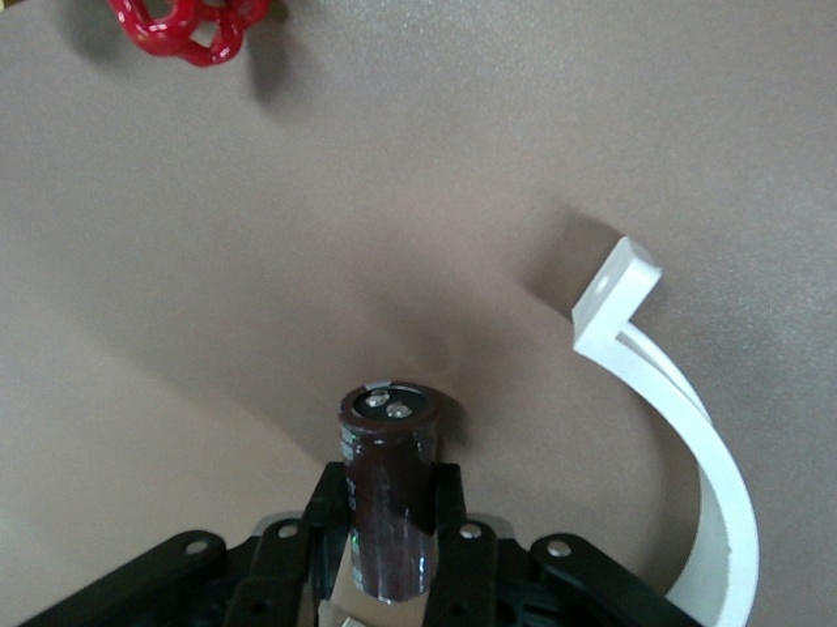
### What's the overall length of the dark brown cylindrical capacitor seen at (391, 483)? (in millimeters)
Maybe 66 mm.

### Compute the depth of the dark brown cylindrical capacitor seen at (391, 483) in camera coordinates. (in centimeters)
The dark brown cylindrical capacitor seen at (391, 483) sits about 13.8 cm away.

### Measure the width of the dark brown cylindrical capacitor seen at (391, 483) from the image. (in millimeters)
Close to 24 mm.

